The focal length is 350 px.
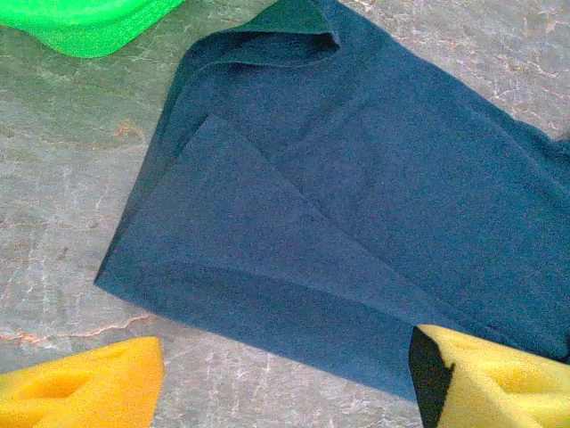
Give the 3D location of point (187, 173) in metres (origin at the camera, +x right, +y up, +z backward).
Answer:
(-0.068, 0.030, -0.257)

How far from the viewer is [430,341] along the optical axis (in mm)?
81

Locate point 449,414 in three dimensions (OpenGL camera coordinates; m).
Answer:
(0.035, -0.042, -0.073)

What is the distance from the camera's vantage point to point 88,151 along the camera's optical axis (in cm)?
23.8

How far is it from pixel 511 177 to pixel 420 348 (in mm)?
340

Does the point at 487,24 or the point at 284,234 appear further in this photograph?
the point at 487,24

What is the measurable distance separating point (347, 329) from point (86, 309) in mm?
189

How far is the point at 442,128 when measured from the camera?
1.101 feet

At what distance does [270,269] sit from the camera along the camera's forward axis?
0.267m

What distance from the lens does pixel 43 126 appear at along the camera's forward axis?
0.758ft

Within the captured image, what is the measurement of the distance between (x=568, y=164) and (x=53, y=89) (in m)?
0.487

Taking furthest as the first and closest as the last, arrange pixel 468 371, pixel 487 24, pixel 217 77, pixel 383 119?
1. pixel 487 24
2. pixel 383 119
3. pixel 217 77
4. pixel 468 371

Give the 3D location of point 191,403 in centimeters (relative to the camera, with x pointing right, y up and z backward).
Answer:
(-6.1, -13.0, -24.0)

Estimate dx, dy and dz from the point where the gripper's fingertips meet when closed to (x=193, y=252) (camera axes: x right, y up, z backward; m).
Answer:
(-0.063, 0.008, -0.158)

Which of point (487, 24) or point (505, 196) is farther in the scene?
point (487, 24)

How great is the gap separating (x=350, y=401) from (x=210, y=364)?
117 millimetres

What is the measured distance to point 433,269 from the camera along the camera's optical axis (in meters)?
0.308

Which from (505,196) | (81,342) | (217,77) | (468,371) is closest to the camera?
(468,371)

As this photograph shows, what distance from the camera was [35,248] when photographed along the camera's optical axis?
0.222m

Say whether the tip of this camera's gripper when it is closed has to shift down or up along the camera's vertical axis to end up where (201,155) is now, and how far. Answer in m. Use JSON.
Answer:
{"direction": "up", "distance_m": 0.079}

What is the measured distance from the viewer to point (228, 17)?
28.1 cm

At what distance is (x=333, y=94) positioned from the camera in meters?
0.302

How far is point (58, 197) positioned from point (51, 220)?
1.6 cm

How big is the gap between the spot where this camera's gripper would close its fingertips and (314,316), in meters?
0.185

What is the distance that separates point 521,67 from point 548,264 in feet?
0.707

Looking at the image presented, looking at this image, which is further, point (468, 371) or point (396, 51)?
point (396, 51)

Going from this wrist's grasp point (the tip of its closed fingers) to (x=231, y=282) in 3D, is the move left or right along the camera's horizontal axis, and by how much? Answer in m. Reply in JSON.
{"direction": "left", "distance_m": 0.037}
